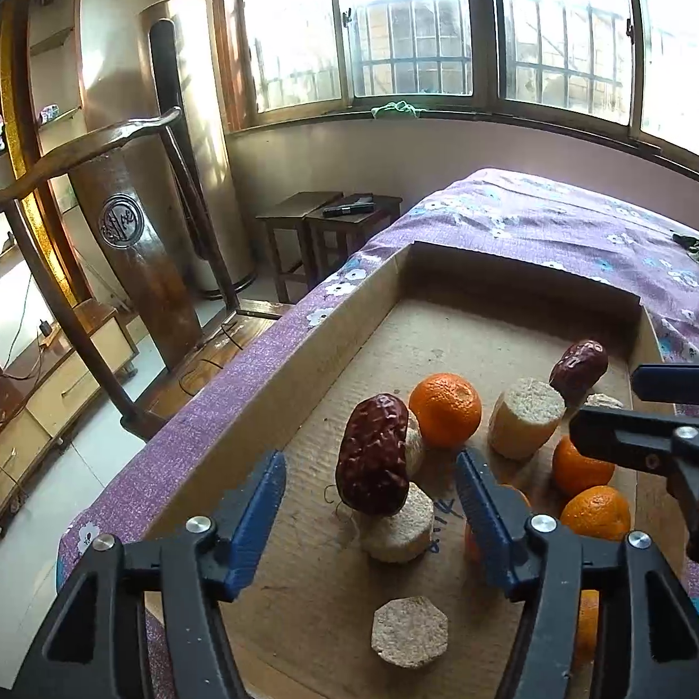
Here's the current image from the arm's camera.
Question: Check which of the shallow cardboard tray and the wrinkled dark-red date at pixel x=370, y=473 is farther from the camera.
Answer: the shallow cardboard tray

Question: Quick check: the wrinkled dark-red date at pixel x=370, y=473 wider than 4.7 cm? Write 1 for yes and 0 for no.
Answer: 0

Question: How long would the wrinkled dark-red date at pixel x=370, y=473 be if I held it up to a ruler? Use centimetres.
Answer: approximately 4.3 cm

